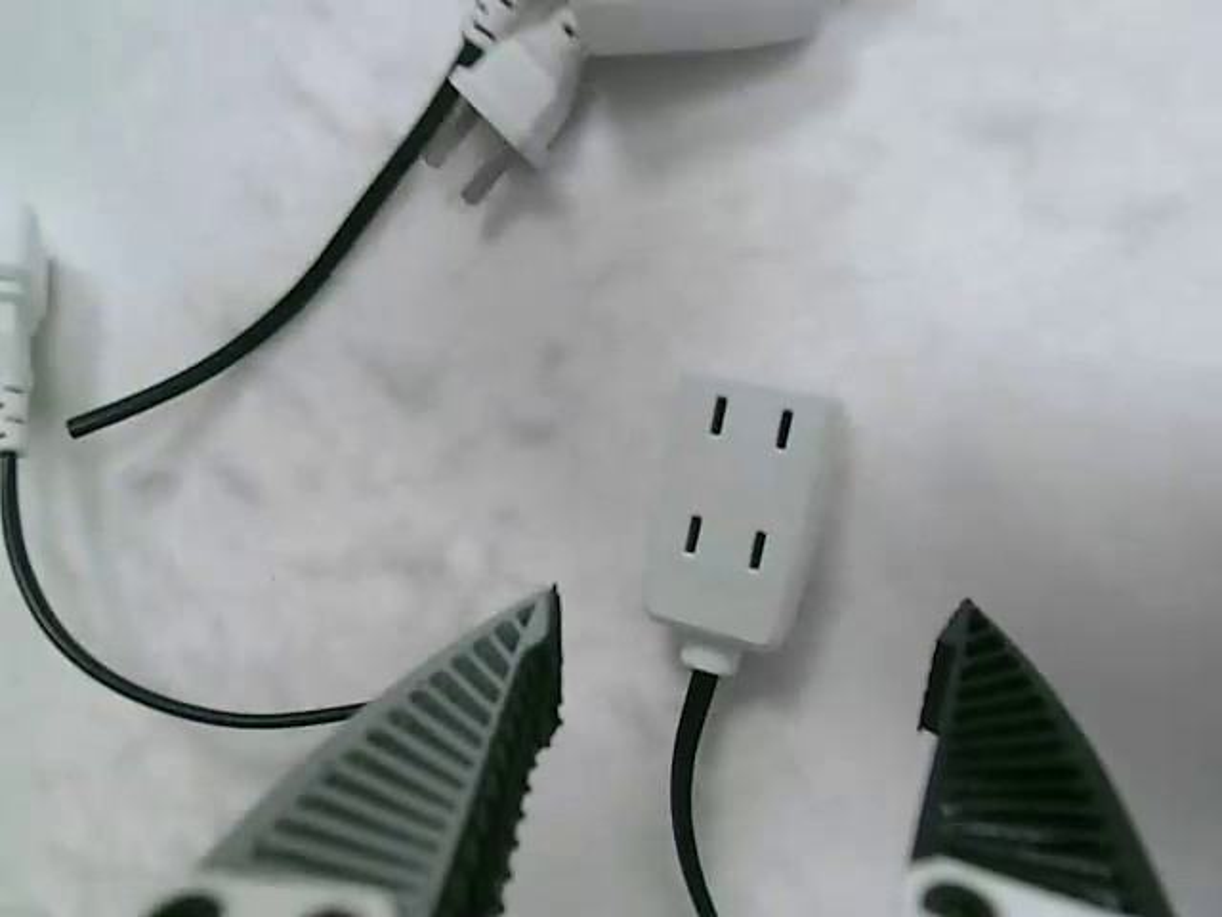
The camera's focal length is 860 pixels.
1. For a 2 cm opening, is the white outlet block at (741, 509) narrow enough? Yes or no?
No.
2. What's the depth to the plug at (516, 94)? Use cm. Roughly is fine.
About 18 cm.
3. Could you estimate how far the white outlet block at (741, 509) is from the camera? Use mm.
About 160 mm.
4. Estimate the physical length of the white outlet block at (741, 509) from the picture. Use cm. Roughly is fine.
About 5 cm.
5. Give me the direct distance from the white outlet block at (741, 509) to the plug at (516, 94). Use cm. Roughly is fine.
About 10 cm.
